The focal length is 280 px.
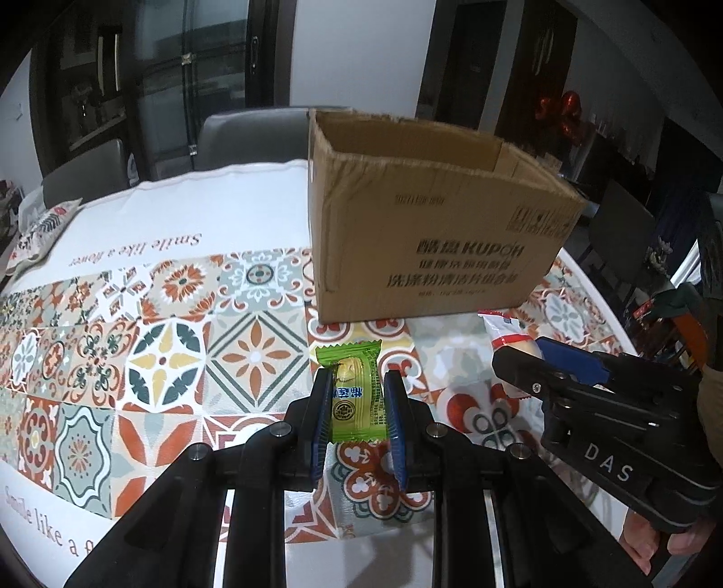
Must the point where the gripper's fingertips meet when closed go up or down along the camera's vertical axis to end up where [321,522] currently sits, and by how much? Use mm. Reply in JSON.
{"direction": "down", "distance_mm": 105}

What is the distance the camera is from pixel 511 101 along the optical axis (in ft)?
5.211

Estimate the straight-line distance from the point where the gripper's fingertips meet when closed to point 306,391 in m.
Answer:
0.087

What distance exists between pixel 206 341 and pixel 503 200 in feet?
0.857

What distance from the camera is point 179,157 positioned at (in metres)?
1.064

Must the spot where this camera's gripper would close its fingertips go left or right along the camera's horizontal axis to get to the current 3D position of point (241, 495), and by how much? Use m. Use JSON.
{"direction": "left", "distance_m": 0.027}

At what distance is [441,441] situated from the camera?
0.071m

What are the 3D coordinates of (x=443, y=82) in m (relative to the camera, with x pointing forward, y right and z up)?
(2.357, 0.997, 2.651)

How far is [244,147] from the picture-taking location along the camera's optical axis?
48.0 cm

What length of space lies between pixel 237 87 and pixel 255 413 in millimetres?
1379

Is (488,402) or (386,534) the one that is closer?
(386,534)

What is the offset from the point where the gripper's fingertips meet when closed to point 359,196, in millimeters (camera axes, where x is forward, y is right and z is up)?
(17, 1, 97)

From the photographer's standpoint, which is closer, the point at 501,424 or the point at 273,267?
the point at 501,424

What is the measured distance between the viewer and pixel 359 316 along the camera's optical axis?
24.1 centimetres

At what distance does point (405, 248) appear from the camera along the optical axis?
18.5cm

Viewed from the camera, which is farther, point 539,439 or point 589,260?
point 589,260

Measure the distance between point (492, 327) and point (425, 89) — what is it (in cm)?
373.0

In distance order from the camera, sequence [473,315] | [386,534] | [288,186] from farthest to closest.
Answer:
[288,186] > [473,315] > [386,534]

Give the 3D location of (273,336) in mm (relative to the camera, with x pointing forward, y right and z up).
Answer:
(231, -73, -25)

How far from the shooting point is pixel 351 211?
0.155 m

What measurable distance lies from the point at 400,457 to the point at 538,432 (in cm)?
20.2

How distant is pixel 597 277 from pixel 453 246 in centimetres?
210.7

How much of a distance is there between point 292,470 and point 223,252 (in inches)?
11.50

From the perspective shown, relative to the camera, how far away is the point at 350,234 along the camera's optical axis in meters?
0.168

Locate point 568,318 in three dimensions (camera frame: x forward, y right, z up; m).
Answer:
(0.289, 0.275, -0.014)

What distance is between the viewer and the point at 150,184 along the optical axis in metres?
0.424

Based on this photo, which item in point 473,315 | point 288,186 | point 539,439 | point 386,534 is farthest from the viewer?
point 288,186
